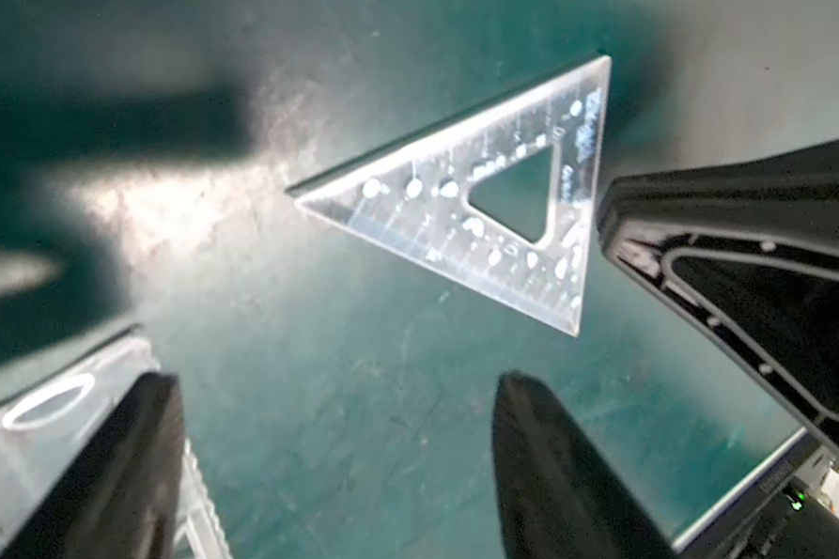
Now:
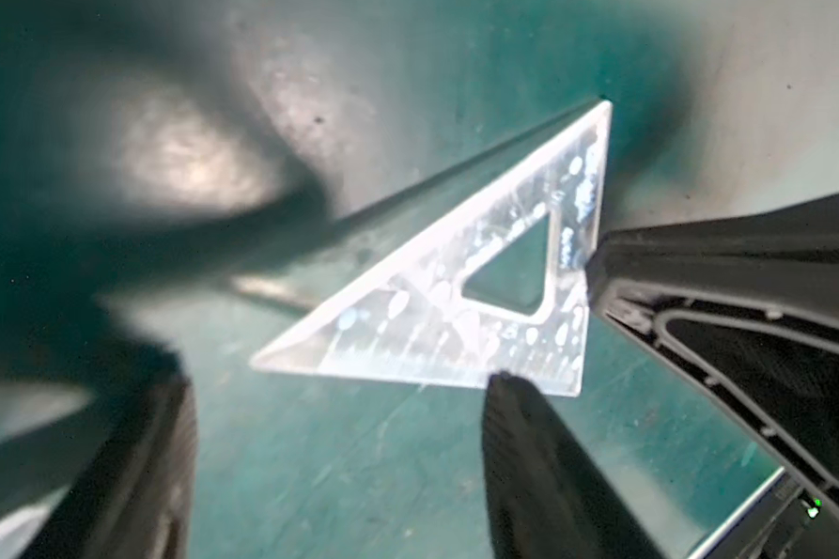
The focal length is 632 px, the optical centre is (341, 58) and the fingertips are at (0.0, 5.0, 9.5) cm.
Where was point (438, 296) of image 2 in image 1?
[447, 195]
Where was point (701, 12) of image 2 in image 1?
out of view
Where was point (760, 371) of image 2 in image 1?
[757, 316]
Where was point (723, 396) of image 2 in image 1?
[725, 337]
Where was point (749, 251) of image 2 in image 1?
[743, 190]
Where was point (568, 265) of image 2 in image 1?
[569, 201]
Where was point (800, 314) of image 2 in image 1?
[791, 243]
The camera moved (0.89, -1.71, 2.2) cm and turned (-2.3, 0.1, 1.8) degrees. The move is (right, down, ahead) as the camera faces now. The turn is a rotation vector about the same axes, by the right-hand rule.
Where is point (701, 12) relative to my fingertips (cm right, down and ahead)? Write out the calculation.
In image 1: out of view, so can't triangulate
Depth by eye ≈ 14.3 cm
Right of the camera = (x - centre x) · depth / focal length = (701 - 341) · 14.3 / 632 = 8.1 cm
Down from the camera = (y - centre y) · depth / focal length = (12 - 58) · 14.3 / 632 = -1.0 cm
From the fingertips = (right, down, depth) - fingertips = (8.1, -1.0, 14.3) - (0.0, 5.0, 9.5) = (8.1, -6.0, 4.8) cm
Would the fingertips close on that exact spot? no
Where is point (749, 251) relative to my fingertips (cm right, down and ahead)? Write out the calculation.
In image 1: (743, 190)
Lens distortion: small
With the camera's turn undone = (743, 190) rotated by (2.3, -0.1, -1.8) degrees = (742, 151)
Shift in y = 151 - 251 = -100 px
Pixels from centre = 151 - 58 = 93 px
Depth = (focal length · move down - pixels from centre · move ahead) / shift = (632 · (-1.71) - 93 · 2.2) / (-100) = (-1080.72 - 204.6) / (-100) = -1285.32 / (-100) = 12.9 cm
Right of the camera ≈ 8.4 cm
Down from the camera ≈ 3.7 cm
From the fingertips = (right, down, depth) - fingertips = (8.4, 3.7, 12.9) - (0.0, 5.0, 9.5) = (8.4, -1.3, 3.4) cm
Would the fingertips close on that exact spot? no
